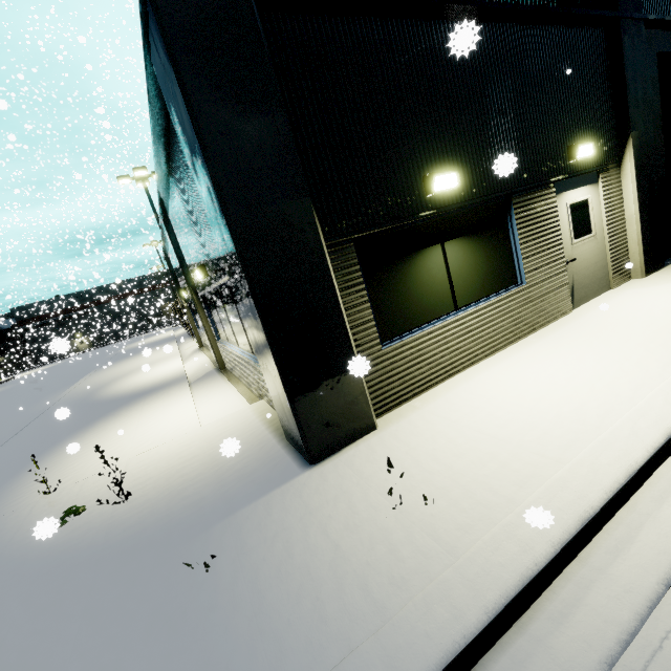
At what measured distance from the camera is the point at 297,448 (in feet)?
14.0

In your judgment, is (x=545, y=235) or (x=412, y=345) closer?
(x=412, y=345)

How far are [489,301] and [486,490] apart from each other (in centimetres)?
336

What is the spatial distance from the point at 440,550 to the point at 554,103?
7.15 meters

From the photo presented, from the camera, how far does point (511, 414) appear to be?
12.2ft

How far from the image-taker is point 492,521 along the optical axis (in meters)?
2.50

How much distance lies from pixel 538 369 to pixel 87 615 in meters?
5.45

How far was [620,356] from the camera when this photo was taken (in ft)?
14.0

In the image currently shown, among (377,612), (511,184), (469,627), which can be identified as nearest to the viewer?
(469,627)

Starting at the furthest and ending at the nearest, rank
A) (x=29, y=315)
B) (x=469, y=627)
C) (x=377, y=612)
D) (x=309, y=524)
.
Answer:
(x=29, y=315)
(x=309, y=524)
(x=377, y=612)
(x=469, y=627)

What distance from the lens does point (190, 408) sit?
757 cm

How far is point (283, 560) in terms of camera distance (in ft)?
8.88

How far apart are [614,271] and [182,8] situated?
835 cm

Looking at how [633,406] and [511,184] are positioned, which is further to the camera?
[511,184]

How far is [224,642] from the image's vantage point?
2.22 meters

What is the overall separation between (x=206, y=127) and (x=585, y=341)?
566 centimetres

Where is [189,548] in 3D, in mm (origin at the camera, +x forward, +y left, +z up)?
(3170, 1382, -2016)

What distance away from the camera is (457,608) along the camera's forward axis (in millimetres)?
1979

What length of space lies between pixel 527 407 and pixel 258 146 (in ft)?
13.2

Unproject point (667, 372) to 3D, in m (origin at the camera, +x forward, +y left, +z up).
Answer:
(3.65, -3.61, -0.41)

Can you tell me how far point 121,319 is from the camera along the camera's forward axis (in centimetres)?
6800

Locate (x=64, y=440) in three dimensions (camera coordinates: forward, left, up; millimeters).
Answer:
(7992, 6456, -2510)

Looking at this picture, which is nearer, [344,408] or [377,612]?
[377,612]
